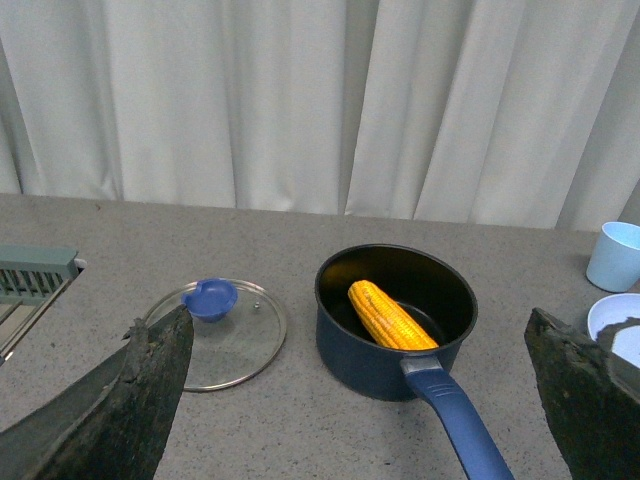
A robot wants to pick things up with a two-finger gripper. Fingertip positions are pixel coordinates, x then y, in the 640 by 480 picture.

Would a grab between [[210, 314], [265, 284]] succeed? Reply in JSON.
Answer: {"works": false, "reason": "finger_hits_object"}

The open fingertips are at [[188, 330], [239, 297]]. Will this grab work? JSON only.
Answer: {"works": true}

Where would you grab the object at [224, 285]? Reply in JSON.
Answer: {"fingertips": [[177, 318], [247, 307]]}

